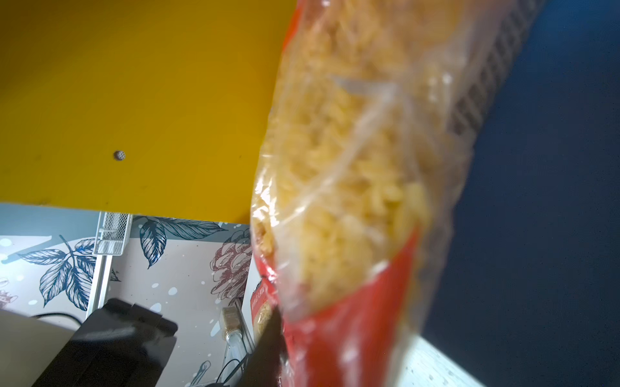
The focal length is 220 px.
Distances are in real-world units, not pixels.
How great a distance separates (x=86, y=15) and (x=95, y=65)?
2.5cm

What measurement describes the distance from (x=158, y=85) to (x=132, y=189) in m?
0.068

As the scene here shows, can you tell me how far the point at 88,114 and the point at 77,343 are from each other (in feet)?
0.491

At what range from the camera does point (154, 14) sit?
0.139m

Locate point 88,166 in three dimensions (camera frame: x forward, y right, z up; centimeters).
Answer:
(13.6, -13.7, 1.4)

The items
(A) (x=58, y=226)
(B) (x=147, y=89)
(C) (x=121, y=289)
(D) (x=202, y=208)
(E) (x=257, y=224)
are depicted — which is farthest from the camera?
(C) (x=121, y=289)

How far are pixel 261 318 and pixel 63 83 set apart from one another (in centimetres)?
43.5

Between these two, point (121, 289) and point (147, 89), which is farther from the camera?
point (121, 289)

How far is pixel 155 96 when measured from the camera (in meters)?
0.146

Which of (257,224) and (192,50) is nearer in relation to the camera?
(257,224)

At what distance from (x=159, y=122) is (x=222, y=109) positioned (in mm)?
43

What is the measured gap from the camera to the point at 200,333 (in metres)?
0.719

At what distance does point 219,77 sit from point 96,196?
0.363 feet

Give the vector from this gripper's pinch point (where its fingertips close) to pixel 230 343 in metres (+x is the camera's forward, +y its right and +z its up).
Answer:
(0.537, -0.225, -0.367)

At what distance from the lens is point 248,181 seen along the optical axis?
7.32 inches

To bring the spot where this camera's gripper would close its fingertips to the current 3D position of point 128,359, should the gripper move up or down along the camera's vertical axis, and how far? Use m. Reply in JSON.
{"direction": "down", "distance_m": 0.072}

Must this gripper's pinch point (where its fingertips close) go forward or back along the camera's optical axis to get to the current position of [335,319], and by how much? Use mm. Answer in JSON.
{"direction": "back", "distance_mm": 18}

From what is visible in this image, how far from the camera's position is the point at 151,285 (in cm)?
63.1

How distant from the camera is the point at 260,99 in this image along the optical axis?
180 mm

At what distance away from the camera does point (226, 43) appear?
0.161 meters

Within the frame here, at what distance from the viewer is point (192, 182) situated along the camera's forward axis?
0.543 ft

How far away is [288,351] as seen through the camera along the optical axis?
0.255 ft

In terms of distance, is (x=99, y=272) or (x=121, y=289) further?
(x=121, y=289)

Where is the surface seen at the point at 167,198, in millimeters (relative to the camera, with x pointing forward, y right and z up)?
(159, -103, -6)

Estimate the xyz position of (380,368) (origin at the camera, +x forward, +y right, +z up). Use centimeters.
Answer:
(6.7, 2.2, -5.1)

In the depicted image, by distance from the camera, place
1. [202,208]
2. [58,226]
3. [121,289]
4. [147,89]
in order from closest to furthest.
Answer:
[147,89]
[202,208]
[58,226]
[121,289]

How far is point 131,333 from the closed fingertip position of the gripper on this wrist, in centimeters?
11.8
